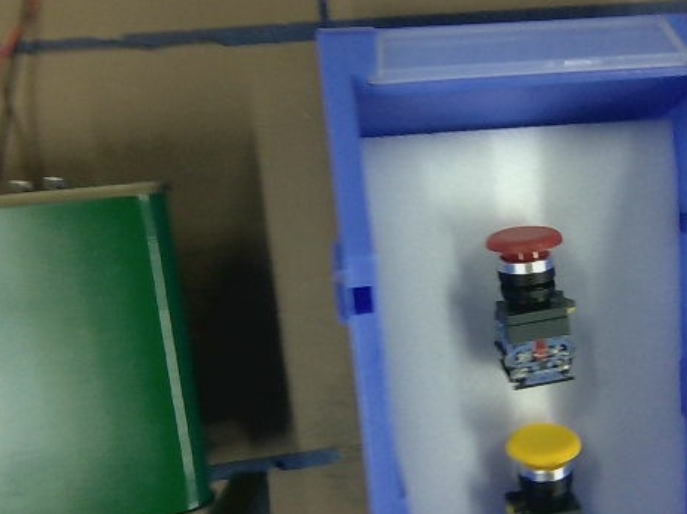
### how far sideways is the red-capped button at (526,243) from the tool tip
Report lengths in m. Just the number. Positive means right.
0.037

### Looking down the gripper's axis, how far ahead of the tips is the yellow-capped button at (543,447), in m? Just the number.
0.196

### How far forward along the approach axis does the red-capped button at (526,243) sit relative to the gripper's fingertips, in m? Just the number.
0.182

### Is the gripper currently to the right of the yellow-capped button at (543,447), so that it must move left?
No

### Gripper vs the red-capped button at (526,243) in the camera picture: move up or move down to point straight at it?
up

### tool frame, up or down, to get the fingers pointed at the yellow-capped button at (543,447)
down

